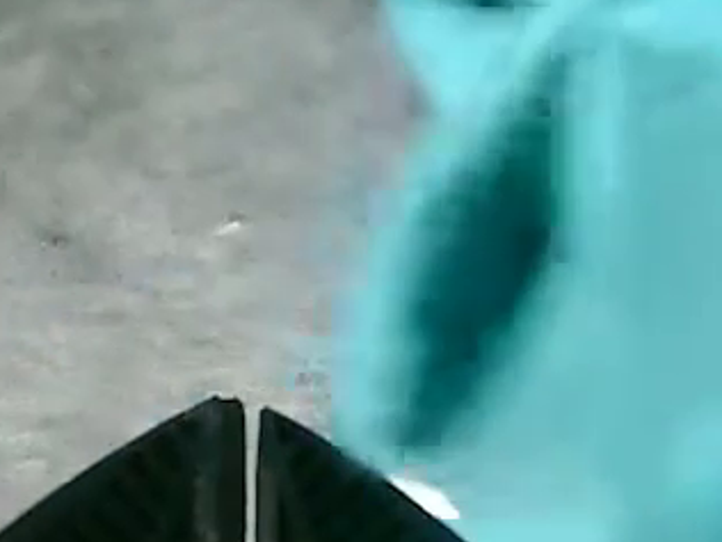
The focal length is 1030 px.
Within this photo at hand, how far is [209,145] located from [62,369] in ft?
0.198

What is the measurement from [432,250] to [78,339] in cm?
6.6

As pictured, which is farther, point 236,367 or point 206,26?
point 236,367

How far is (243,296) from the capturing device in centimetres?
15.1

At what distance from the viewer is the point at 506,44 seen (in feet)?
0.368

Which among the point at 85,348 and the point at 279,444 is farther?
the point at 85,348

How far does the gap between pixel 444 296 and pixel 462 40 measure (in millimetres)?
35

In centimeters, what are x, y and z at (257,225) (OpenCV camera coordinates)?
(-1.4, -0.6, 14.0)

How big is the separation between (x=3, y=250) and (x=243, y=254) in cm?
3.7

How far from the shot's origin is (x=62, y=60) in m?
0.124

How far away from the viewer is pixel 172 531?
10.9cm

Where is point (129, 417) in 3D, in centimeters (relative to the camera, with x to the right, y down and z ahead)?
(-4.0, 2.6, 17.8)

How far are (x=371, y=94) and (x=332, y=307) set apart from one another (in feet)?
0.125

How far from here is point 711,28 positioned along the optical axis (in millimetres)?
107

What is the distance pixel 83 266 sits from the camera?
0.497 ft

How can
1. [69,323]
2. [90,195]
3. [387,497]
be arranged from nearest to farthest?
[387,497] → [90,195] → [69,323]

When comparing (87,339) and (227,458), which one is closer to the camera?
(227,458)

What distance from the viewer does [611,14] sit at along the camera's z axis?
0.351ft

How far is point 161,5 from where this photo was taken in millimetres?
117

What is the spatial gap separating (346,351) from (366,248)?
0.021 m

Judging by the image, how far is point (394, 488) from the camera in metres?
0.117

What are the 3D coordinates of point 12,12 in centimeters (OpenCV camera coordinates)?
(-4.1, -3.1, 12.0)

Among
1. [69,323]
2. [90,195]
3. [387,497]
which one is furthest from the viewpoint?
[69,323]
